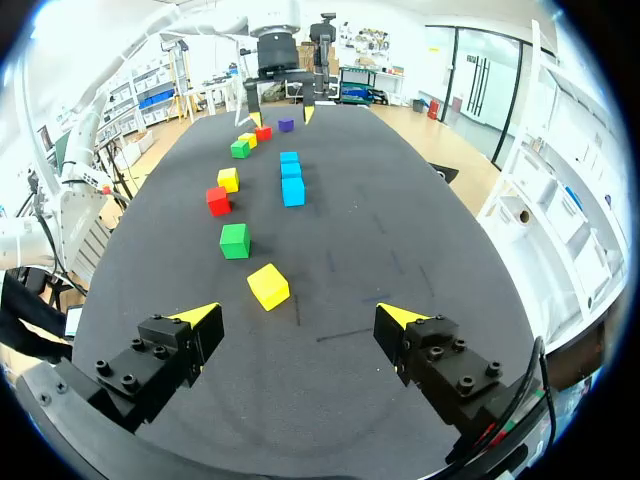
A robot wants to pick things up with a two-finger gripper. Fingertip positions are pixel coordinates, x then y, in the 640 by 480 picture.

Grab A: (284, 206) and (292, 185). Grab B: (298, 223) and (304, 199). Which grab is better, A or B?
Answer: A

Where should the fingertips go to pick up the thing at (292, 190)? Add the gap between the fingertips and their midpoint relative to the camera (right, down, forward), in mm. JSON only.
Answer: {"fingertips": [[276, 197], [310, 194]], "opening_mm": 52, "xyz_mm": [-20, -57, 317]}

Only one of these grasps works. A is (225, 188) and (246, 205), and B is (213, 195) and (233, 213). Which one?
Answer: B

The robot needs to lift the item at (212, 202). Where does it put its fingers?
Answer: [[204, 209], [236, 200]]

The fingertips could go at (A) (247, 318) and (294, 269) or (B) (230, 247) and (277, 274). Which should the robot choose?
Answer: A

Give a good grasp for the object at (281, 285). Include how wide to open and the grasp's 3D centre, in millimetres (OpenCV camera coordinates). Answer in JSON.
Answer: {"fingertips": [[249, 305], [290, 278]], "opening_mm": 52, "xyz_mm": [-38, 61, 213]}

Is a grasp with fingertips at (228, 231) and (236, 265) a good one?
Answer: Yes

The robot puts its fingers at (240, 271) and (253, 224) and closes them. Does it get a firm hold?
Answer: Yes

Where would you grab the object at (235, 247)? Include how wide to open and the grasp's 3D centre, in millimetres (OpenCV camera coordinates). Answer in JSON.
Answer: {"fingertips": [[218, 246], [257, 245]], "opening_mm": 52, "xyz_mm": [-85, 16, 253]}

